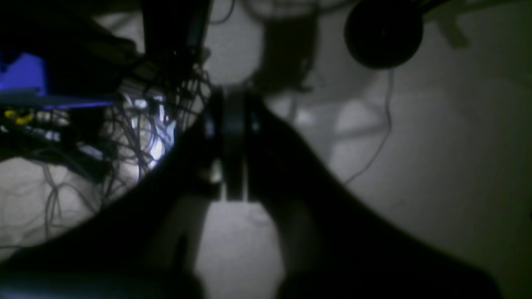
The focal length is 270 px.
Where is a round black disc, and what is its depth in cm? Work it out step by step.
Pixel: (385, 23)
Edges: (347, 44), (420, 15)
Apparent size = √((420 − 347)² + (44 − 15)²) = 79 px
True size ≈ 17.6 cm
Depth = focal length × true size ÷ apparent size = 270 × 17.6 ÷ 79 = 60.2 cm
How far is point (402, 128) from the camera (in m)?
0.659
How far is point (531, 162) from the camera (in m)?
0.651
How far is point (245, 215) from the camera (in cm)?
70.0
